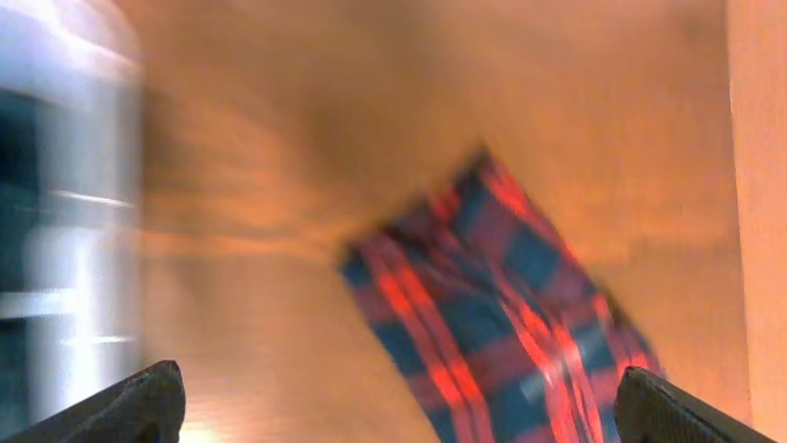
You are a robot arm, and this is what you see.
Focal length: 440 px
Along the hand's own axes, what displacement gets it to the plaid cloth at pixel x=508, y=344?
9.1 cm to the right, then 16.1 cm down, then 22.6 cm forward
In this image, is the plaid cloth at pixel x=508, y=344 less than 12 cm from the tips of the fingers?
no
